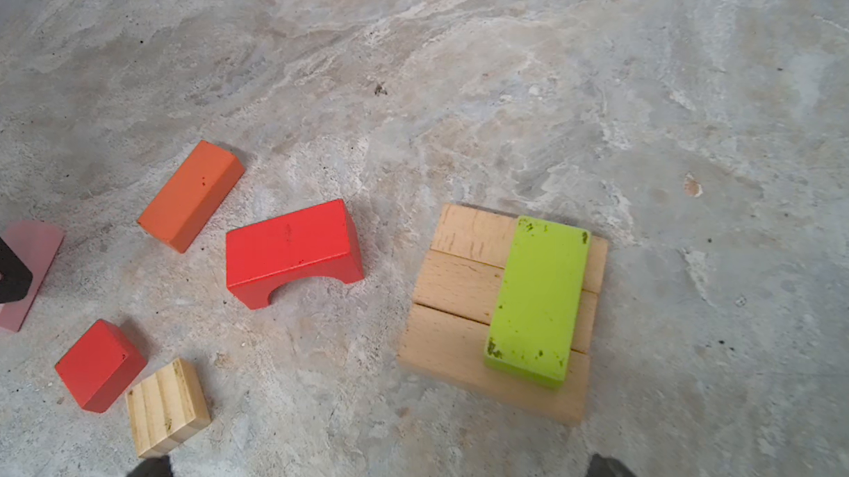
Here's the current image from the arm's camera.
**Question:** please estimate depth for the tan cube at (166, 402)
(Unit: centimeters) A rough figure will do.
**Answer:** around 21 cm

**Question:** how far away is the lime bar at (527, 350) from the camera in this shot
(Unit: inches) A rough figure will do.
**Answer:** around 7 in

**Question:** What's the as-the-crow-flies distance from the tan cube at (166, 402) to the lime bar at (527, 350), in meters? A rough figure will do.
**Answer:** around 0.16 m

